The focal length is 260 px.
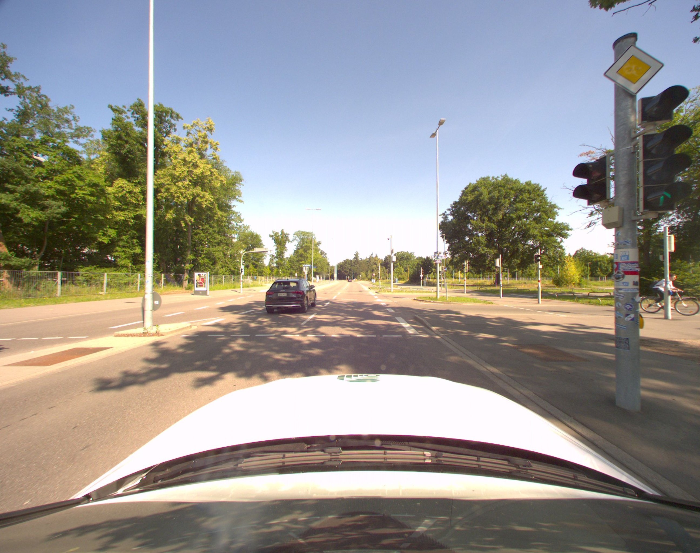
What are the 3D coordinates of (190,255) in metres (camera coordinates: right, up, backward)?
(-19.66, 2.34, -31.34)

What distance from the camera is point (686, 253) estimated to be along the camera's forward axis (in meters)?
17.3

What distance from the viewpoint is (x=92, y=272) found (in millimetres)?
24580

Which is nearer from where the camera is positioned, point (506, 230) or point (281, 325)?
point (281, 325)

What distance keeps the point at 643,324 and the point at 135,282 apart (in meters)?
38.3

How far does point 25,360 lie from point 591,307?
21.7m

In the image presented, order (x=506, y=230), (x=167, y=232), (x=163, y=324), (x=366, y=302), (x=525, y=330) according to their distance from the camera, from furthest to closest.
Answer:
(x=506, y=230) → (x=167, y=232) → (x=366, y=302) → (x=163, y=324) → (x=525, y=330)

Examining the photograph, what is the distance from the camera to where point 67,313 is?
1313cm

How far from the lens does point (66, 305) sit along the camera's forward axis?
1602 cm

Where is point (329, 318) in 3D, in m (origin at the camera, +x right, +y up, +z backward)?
(-0.96, -1.64, -9.98)

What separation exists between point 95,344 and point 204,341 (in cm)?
250

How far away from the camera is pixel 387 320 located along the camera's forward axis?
932 cm

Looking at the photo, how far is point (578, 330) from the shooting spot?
23.3 feet

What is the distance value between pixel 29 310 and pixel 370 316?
60.1 feet

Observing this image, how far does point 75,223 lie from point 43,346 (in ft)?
80.9

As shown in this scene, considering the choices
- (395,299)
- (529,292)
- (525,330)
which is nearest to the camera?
(525,330)

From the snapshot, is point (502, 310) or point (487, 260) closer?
point (502, 310)

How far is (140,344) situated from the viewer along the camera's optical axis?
6.26 metres

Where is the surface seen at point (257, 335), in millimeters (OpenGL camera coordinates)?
(-2609, -1594, -7027)

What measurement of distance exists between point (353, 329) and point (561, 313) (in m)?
9.82

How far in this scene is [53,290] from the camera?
763 inches

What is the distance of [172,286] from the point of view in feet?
111

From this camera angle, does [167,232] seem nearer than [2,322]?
No
